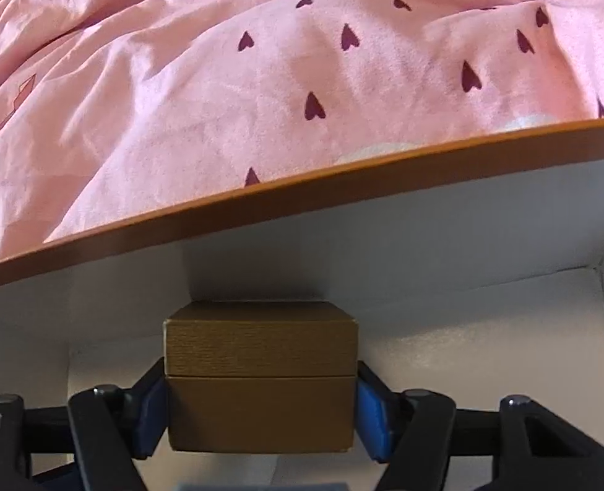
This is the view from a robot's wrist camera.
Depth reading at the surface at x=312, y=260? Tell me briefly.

Estimated at 5.8in.

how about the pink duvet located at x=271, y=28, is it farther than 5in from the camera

Yep

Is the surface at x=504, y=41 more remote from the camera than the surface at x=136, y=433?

Yep

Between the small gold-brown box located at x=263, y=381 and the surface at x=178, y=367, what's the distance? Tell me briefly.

I get 0.9in.

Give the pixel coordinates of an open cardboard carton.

x=456, y=152

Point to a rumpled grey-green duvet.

This image doesn't seem to have a rumpled grey-green duvet in it.

